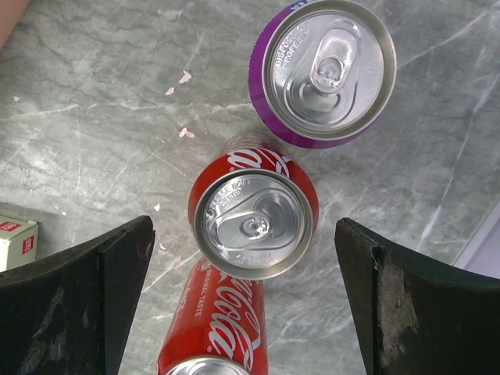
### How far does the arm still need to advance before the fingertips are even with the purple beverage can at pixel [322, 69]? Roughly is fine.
Approx. 0.03 m.

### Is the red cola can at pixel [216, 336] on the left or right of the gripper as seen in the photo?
Left.

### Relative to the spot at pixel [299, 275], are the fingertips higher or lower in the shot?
Higher.

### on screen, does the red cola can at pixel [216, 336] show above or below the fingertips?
Below.

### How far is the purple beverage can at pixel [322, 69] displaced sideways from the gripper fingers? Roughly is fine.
0.03 m right.

